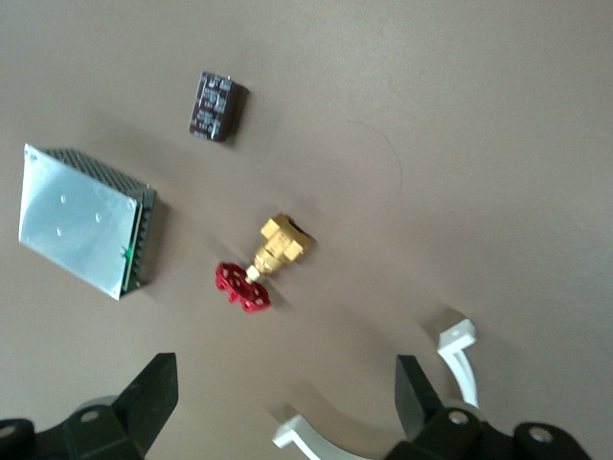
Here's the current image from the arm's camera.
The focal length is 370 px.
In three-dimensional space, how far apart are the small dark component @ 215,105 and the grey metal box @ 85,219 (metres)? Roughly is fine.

They're about 0.16 m apart.

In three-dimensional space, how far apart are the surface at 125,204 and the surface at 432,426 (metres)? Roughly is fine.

They're about 0.29 m apart.

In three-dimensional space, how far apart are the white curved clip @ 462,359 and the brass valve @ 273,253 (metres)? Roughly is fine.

They're about 0.16 m apart.

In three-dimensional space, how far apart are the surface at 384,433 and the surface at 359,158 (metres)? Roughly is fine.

They're about 0.23 m apart.

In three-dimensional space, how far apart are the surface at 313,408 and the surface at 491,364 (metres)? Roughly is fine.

They're about 0.16 m apart.

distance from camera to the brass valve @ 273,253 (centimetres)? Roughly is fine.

I'd say 28 cm.

